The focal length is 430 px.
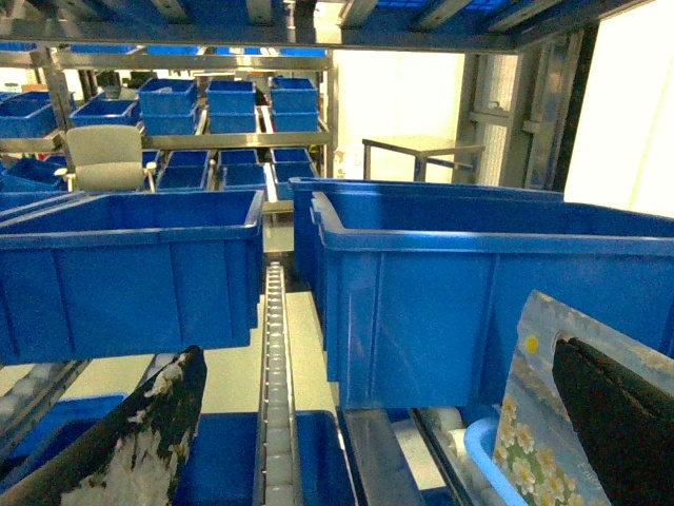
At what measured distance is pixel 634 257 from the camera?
380 millimetres

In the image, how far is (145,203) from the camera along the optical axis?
0.899 m

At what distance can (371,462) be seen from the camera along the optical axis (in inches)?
13.02

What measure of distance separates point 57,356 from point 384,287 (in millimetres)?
457

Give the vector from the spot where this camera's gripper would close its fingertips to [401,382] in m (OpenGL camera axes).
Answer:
(0.042, -0.087, -0.292)

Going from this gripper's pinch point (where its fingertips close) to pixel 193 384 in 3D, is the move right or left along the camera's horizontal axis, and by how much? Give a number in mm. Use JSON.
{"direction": "left", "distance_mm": 42}

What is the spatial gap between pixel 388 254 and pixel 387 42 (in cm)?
66.2

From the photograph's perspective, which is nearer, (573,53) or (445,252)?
(445,252)

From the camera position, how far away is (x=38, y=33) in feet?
2.483

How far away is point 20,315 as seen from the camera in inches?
20.44

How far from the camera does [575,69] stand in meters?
0.804

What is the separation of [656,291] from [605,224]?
304 millimetres

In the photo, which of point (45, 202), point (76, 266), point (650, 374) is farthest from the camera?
point (45, 202)

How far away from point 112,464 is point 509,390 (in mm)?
308

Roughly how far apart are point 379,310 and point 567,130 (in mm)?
708

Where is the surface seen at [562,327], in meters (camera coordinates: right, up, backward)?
(0.140, -0.041, -0.274)

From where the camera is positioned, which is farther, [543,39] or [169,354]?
[543,39]

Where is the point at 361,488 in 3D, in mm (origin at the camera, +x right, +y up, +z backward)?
(11, -165, -311)

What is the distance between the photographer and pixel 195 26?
786mm

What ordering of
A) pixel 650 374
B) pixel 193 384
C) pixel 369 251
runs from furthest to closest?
pixel 369 251
pixel 650 374
pixel 193 384

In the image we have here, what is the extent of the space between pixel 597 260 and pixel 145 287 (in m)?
0.498

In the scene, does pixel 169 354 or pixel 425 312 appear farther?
pixel 169 354

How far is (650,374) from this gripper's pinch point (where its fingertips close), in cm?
19.0

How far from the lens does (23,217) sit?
24.45 inches

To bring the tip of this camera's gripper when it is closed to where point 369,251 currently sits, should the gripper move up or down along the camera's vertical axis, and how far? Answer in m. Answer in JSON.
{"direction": "up", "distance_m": 0.032}

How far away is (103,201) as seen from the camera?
2.828 ft

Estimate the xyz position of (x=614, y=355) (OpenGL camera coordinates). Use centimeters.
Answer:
(15.1, -5.2, -23.9)
